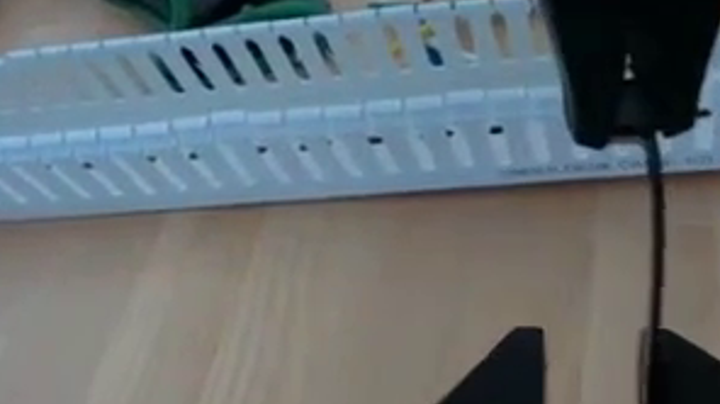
Q1. For this image, is the camera closer to the point at (606,393) or not, when compared with the point at (504,193)? True or false?
A1. True.

Q2. distance the white slotted channel seen at (232,135) and the point at (504,193)
Use millimetres. No need to be exact. Write numbers in words.
A2. Ninety-nine millimetres.

Q3. Could you estimate how far the white slotted channel seen at (232,135) is from the camera (millimetres)? No need to be exact. Write numbers in words.
A3. Two hundred ninety-four millimetres.

Q4. The point at (548,254) is how far from the camera (millimetres)? No need to be exact. Write numbers in words.
A4. Two hundred sixty-nine millimetres.

Q5. What's the as-the-crow-flies distance from the point at (548,254) to the point at (93,98) (millimetres)? No need to be exact. Write numbers in words.
A5. Two hundred three millimetres.

Q6. Camera distance of the point at (13,30) (millimetres)? No need to be exact. Write numbers in words.
A6. Four hundred forty-six millimetres.

Q7. If I'm looking through this camera, how far away is the point at (93,98) (millimetres)? No need to be exact. Write numbers in words.
A7. Three hundred fifty-seven millimetres.

Q8. the depth at the point at (657,118) (millimetres)? No need to be exact. Write numbers in words.
A8. Eighty-nine millimetres.

